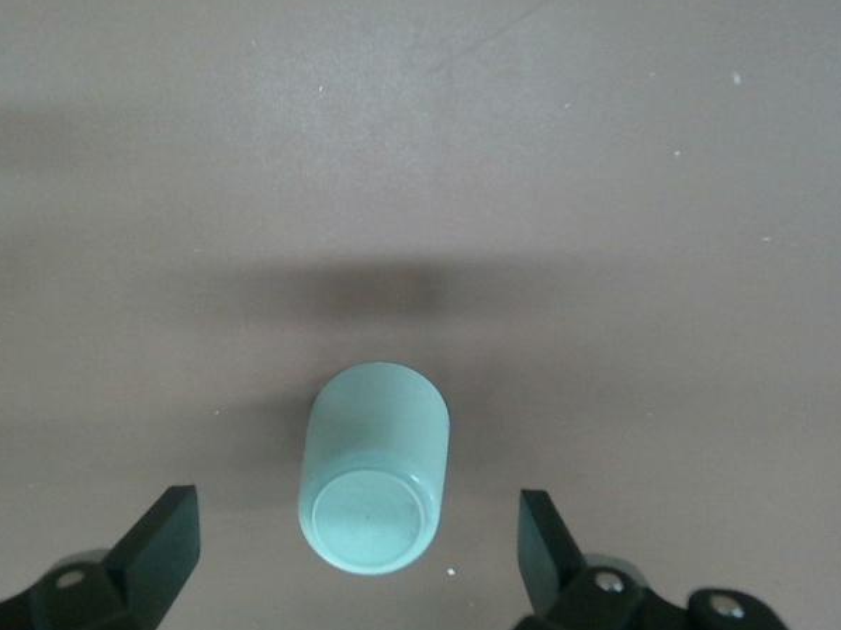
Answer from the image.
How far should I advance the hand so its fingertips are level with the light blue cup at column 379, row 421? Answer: about 2.7 in
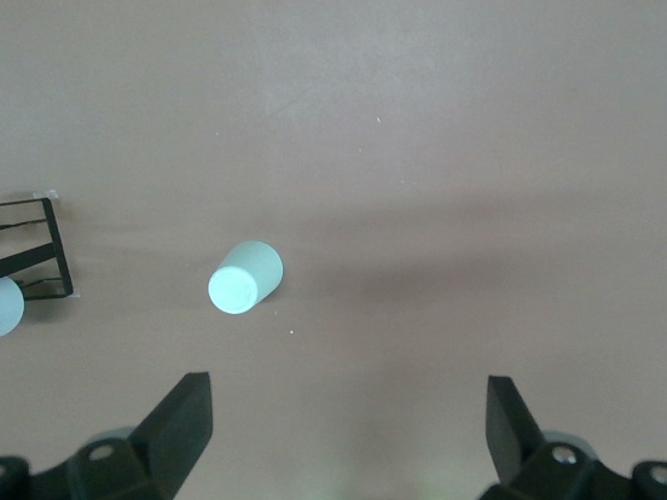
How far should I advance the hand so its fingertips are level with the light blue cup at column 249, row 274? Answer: about 13.9 in
